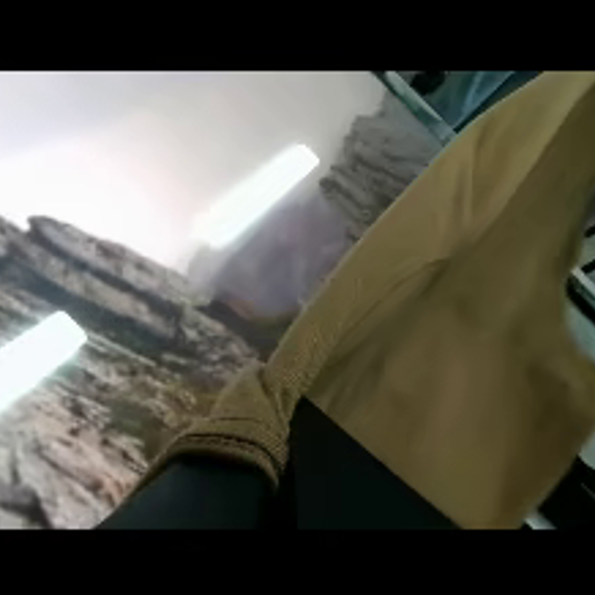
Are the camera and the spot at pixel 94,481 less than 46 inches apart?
Yes
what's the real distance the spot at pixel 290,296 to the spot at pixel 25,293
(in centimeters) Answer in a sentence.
The real-world distance between the spot at pixel 290,296 and the spot at pixel 25,293 is approximately 29.2 centimeters.
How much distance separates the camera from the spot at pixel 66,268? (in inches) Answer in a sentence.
From where the picture was taken, the spot at pixel 66,268 is about 23.7 inches away.
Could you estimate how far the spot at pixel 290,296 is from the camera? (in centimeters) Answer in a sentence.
From where the picture was taken, the spot at pixel 290,296 is about 74.7 centimeters away.
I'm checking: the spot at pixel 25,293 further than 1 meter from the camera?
No
